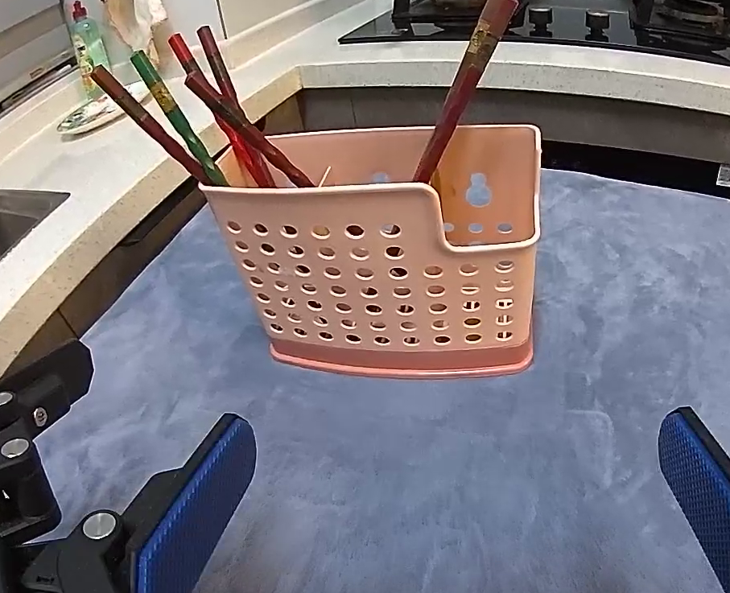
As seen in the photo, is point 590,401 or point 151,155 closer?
point 590,401

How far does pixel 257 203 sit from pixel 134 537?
0.206 meters

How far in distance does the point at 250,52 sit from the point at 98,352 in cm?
61.4

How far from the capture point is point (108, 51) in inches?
33.71

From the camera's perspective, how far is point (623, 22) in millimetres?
685

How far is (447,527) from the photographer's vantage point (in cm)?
24.6

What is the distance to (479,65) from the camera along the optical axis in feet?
0.740

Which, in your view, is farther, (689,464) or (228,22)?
(228,22)

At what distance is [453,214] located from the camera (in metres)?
0.300

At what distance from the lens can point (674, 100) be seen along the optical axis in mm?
509

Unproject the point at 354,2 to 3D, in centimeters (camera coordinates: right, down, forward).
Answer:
(-5.2, -69.6, 104.5)

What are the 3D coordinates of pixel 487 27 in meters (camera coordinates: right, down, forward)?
(0.054, -0.130, 0.210)

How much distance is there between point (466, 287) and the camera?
0.269 meters

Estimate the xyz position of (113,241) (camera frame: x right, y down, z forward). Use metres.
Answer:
(-0.275, -0.055, 0.491)

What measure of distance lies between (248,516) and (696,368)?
0.301 m

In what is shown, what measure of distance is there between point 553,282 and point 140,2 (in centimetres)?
80.5

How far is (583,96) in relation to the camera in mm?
577

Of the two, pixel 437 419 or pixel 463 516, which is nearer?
pixel 463 516

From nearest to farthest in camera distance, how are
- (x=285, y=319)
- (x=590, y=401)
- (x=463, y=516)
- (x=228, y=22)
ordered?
(x=463, y=516) < (x=590, y=401) < (x=285, y=319) < (x=228, y=22)

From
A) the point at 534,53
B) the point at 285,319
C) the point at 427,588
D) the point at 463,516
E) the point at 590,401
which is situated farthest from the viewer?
the point at 534,53

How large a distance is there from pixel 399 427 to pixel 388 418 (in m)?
0.010

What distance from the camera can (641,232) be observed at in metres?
0.384
